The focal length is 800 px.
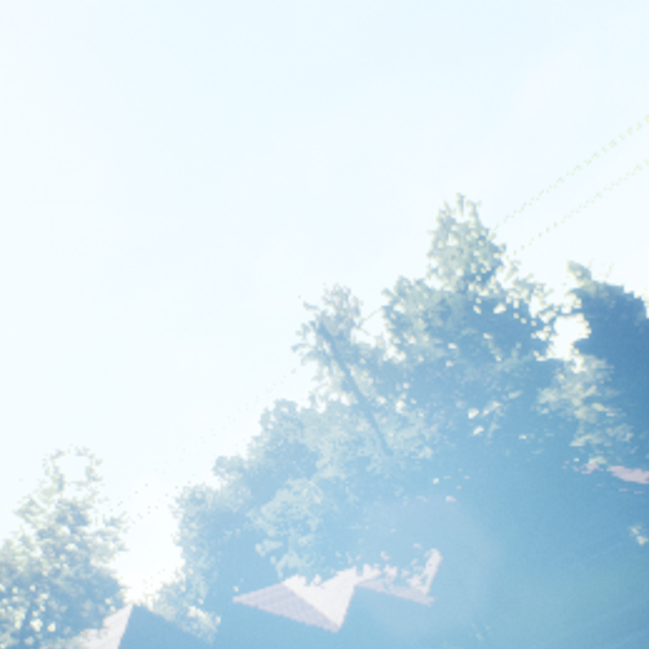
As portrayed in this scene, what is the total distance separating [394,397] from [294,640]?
51.0 ft

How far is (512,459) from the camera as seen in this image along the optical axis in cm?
2353

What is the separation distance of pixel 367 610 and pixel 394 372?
35.7 feet

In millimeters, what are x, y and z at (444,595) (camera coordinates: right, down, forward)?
(5371, 12362, 34703)

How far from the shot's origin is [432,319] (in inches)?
982

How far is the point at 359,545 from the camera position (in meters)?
25.5

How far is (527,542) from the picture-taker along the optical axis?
33.5m

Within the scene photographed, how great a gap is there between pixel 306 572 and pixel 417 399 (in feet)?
36.5

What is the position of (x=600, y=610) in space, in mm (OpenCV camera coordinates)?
(8073, 8541, 22856)

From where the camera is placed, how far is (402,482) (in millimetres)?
22733

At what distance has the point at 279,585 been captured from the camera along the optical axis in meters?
43.1

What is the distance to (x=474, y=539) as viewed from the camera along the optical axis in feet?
85.0

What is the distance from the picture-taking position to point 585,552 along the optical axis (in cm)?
4180

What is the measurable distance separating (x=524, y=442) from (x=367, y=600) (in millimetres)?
15541

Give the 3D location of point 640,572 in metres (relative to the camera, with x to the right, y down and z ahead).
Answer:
(9.10, 7.35, 22.77)

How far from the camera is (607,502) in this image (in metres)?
31.3

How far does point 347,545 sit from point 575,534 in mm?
10825
